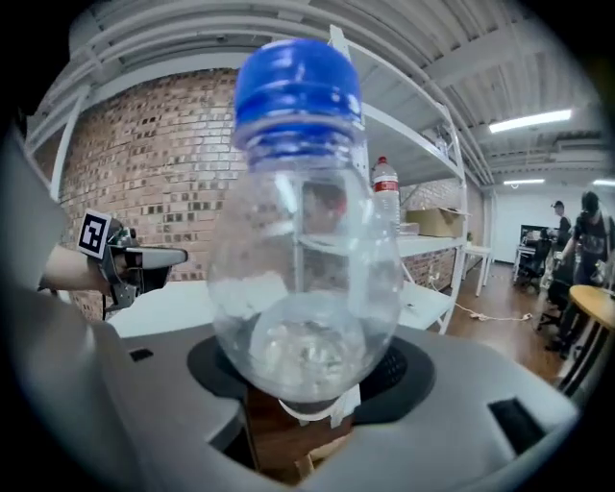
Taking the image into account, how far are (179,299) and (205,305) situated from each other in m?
0.168

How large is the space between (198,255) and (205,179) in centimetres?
45.5

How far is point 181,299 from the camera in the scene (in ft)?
1.776

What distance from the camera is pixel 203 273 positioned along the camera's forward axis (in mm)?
755

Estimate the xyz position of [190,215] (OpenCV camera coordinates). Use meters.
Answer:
(-0.698, -0.158, 0.703)

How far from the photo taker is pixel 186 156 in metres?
0.646

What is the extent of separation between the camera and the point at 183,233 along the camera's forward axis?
69.5 centimetres

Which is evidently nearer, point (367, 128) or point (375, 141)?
point (367, 128)

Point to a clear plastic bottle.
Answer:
(303,288)

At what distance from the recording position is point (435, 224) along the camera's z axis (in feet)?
1.771

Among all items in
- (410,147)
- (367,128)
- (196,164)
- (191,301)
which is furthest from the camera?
(196,164)

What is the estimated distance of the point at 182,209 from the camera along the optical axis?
2.228 feet

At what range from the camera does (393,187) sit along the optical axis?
472 millimetres

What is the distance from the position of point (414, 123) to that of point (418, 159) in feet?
1.791

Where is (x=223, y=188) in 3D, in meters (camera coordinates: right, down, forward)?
(-0.510, -0.319, 0.754)

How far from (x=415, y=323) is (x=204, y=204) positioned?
1.296 metres

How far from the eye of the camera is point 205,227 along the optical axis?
0.740 metres

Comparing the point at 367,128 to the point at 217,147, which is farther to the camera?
the point at 217,147
